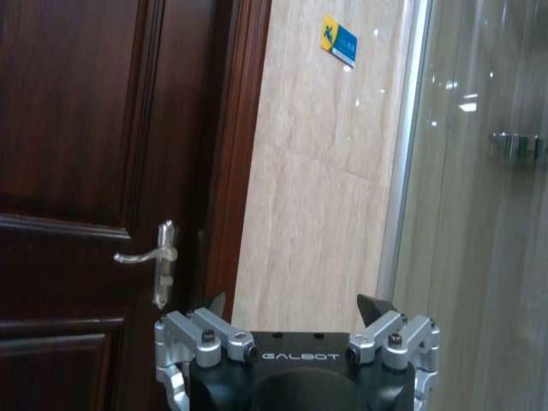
<question>Tell me the distance from the viewpoint to pixel (275, 260). I need it in metres. Round it.</question>
<answer>0.63 m</answer>
<question>Tell me the distance from the viewpoint to pixel (217, 101). I need it in metres. Round it.</question>
<answer>0.58 m</answer>
<question>Tell me the distance from the viewpoint to pixel (394, 145). I need it in metres. Round it.</question>
<answer>0.84 m</answer>
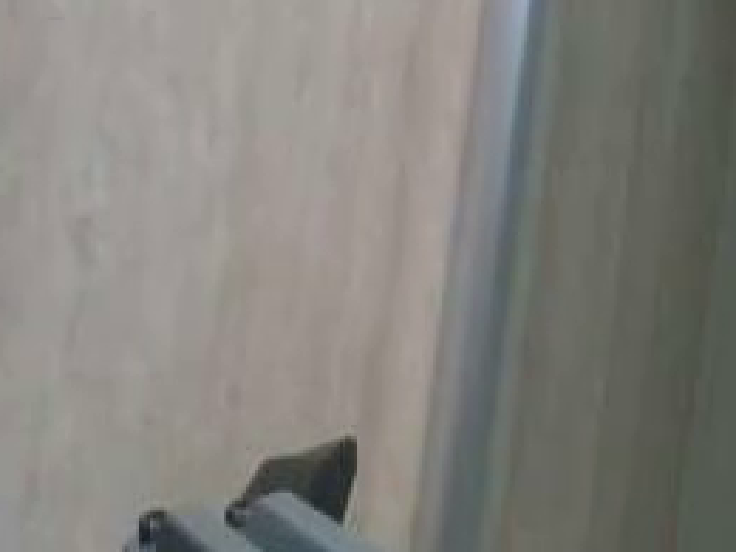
<question>Tell me the distance from the viewpoint to pixel (49, 309). I need it in metres. Round it.</question>
<answer>0.45 m</answer>
<question>Tell me the distance from the viewpoint to pixel (63, 108). I need it in metres. Round it.</question>
<answer>0.44 m</answer>
<question>Tell me the distance from the viewpoint to pixel (493, 366). I need it in metres. Round it.</question>
<answer>0.73 m</answer>
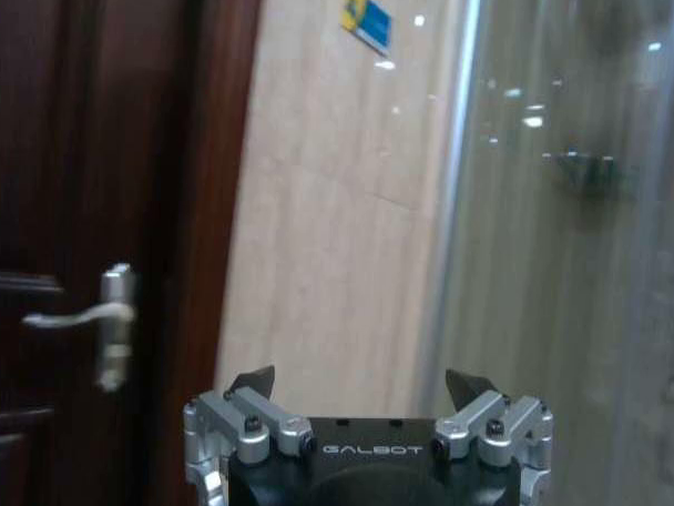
<question>Tell me the distance from the viewpoint to pixel (166, 117). I need it in metres. Round it.</question>
<answer>0.55 m</answer>
<question>Tell me the distance from the viewpoint to pixel (0, 436). I need it in metres. Round it.</question>
<answer>0.47 m</answer>
<question>Tell me the distance from the viewpoint to pixel (78, 474). I need it in metres. Round it.</question>
<answer>0.51 m</answer>
